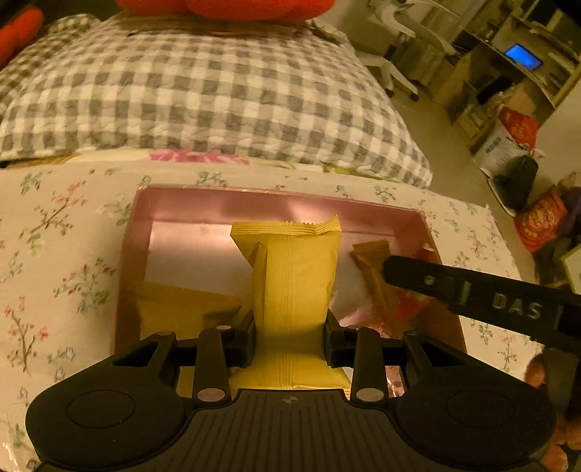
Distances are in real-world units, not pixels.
[INFO] the point at <242, 35> to the point at <204, 192> straight line: 28.1 centimetres
[INFO] distance from camera to the point at <204, 192>: 19.5 centimetres
[INFO] depth at the point at <362, 314>: 20.5 centimetres
